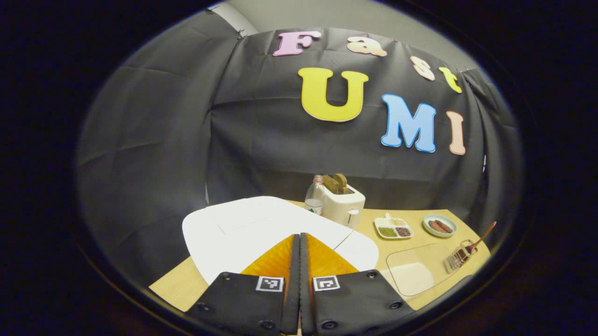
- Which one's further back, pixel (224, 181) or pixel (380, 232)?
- Between pixel (224, 181) and pixel (380, 232), the one lying at greater depth is pixel (224, 181).
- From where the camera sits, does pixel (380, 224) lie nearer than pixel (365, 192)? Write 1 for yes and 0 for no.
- 1
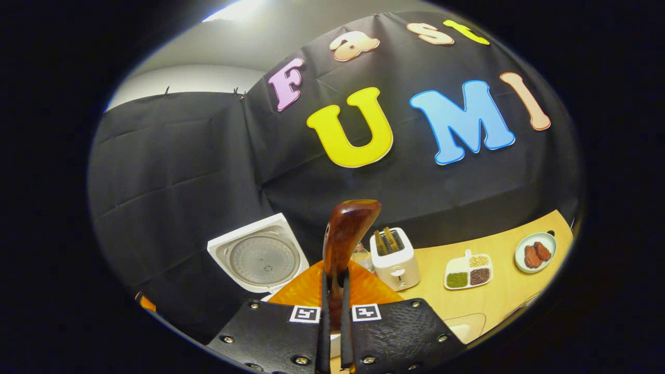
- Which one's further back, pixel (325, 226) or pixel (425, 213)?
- Between pixel (325, 226) and pixel (425, 213), the one lying at greater depth is pixel (325, 226).
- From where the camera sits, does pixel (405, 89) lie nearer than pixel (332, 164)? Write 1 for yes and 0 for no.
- 1
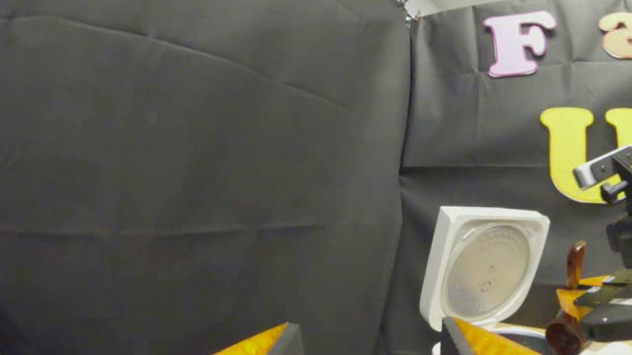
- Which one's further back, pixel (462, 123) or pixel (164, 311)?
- Between pixel (462, 123) and pixel (164, 311), the one lying at greater depth is pixel (462, 123).
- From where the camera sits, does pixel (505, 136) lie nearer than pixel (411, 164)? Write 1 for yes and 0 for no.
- 1
